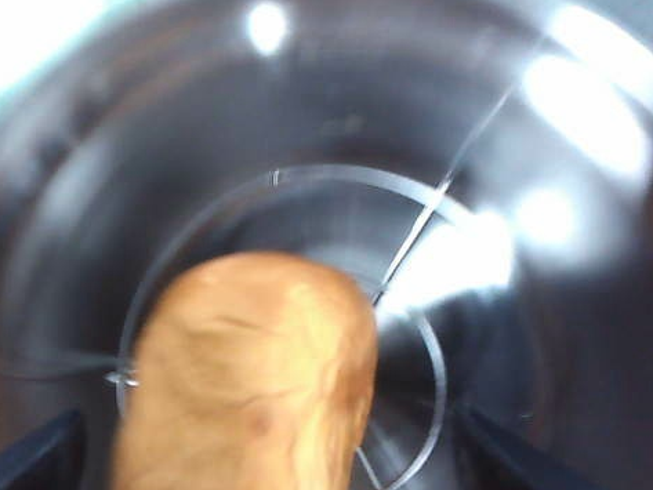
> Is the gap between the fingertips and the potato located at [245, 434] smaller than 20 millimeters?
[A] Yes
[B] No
[A]
